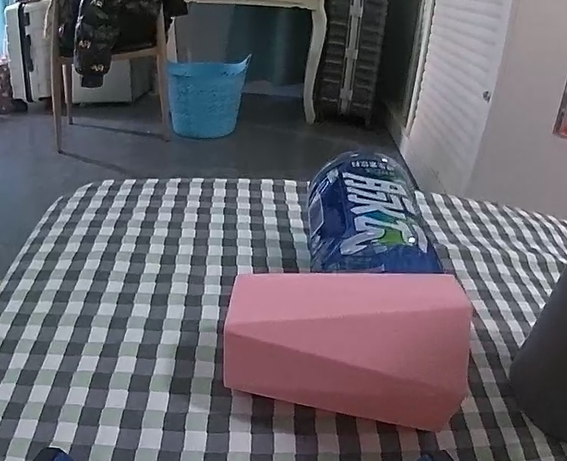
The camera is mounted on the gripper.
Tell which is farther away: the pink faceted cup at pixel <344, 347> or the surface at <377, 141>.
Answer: Farther: the surface at <377, 141>
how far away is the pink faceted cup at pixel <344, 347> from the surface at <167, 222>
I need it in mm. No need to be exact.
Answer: ~190mm
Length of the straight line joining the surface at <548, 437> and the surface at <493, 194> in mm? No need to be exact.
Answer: I get 1124mm.
